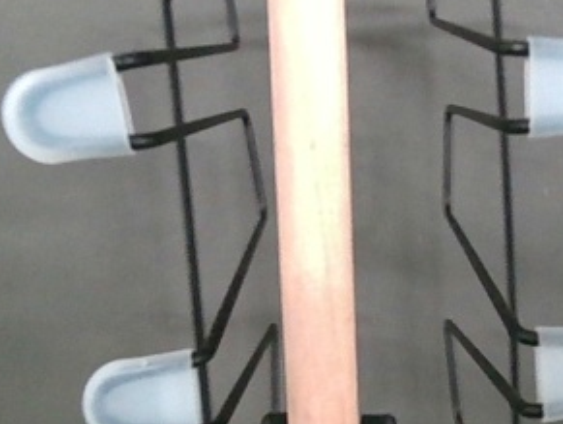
rod visible: Yes
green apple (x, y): Green apple not found
